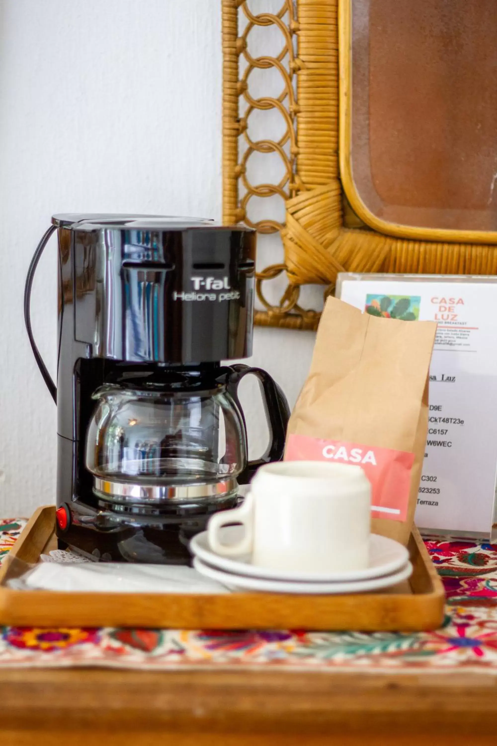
**Question:** Is the brown kraft paper coffee bag seen at (367,407) nearer to the camera than the white saucer seen at (297,585), or the other way round?
[a] the white saucer
[b] the brown kraft paper coffee bag
**Answer:** a

**Question:** Tell me the distance from the viewpoint to the coffee maker lid seen at (136,221).
[a] 35.6 inches
[b] 78.2 inches
[c] 52.7 inches
**Answer:** a

**Question:** Depth reading at the stacked saucer seen at (303,582)?
[a] 20.9 inches
[b] 31.1 inches
**Answer:** b

**Question:** How far is the plastic wrapped napkin seen at (114,577) from where the picture was taken?
[a] 33.4 inches
[b] 17.2 inches
**Answer:** a

**Question:** how far past point (271,491) is point (117,137), depth-wise
[a] 8.3 inches
[b] 14.0 inches
**Answer:** b

